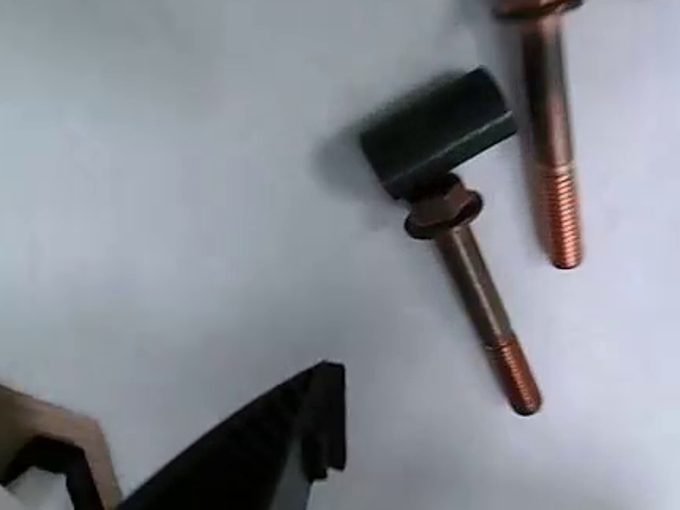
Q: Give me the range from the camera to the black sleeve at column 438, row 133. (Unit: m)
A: ~0.170 m
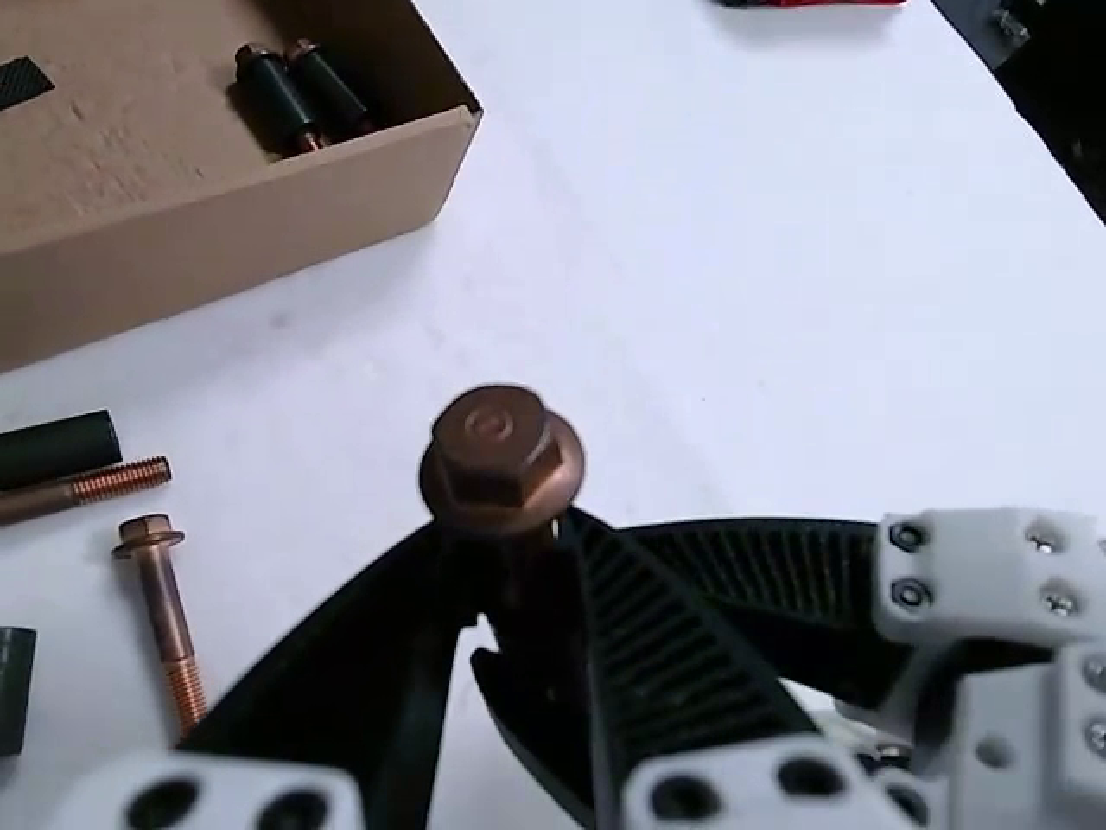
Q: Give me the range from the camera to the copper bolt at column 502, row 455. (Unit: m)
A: ~0.101 m
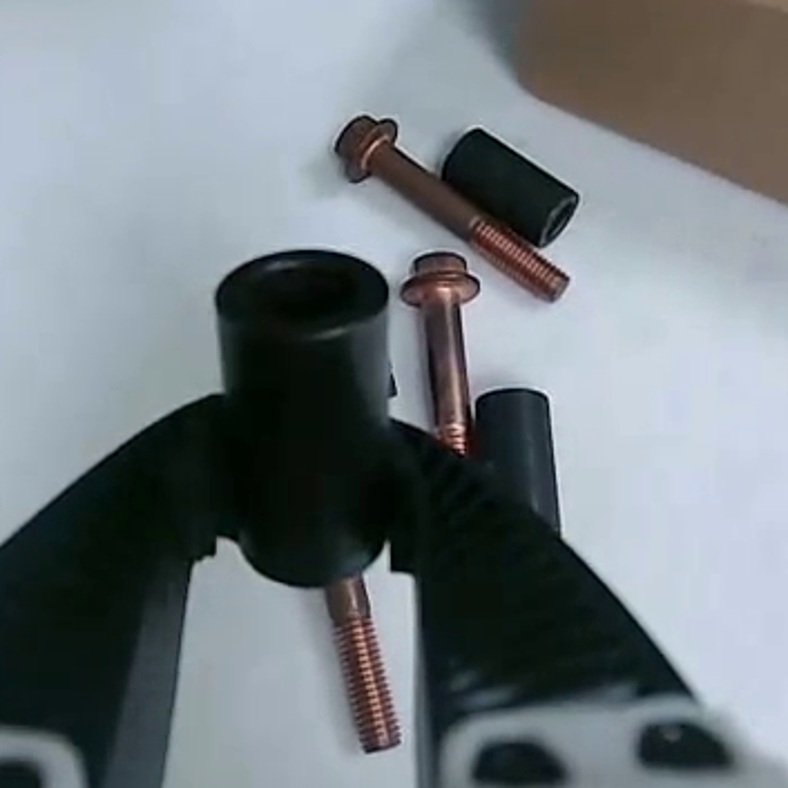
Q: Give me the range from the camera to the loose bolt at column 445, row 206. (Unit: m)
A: ~0.275 m
